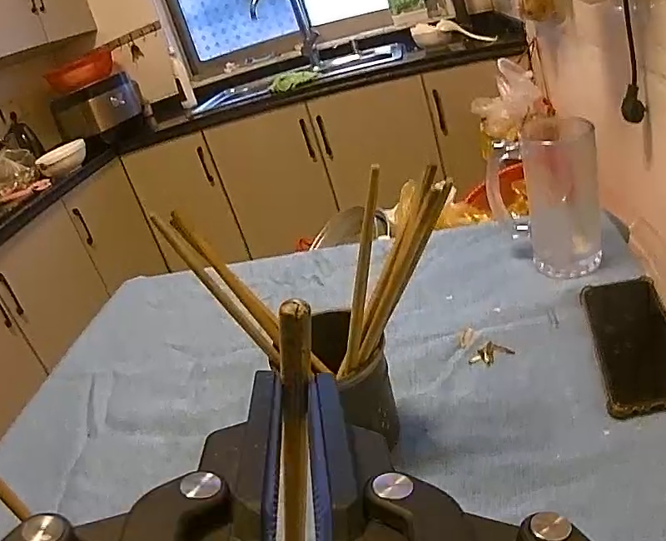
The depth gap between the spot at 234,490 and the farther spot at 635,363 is 11.1 inches.
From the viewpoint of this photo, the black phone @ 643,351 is 14.5 inches away.
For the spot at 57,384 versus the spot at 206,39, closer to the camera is the spot at 57,384.
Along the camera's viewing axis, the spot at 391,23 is 73.9 inches out.
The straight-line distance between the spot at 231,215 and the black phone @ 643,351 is 60.8 inches.
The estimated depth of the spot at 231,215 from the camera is 69.4 inches.
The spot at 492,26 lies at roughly 57.8 inches from the camera.
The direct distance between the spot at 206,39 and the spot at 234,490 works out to 92.0 inches.
